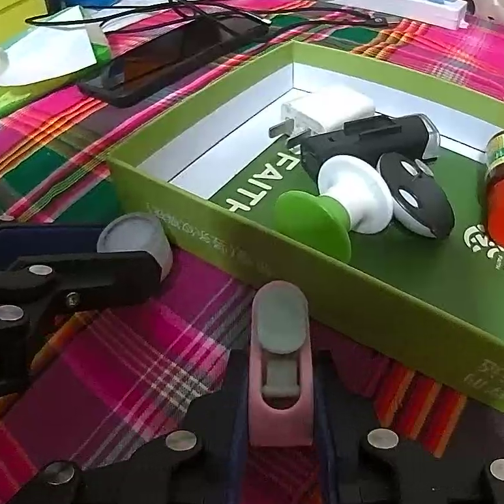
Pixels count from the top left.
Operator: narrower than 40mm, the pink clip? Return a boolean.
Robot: true
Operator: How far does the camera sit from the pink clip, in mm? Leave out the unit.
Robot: 114
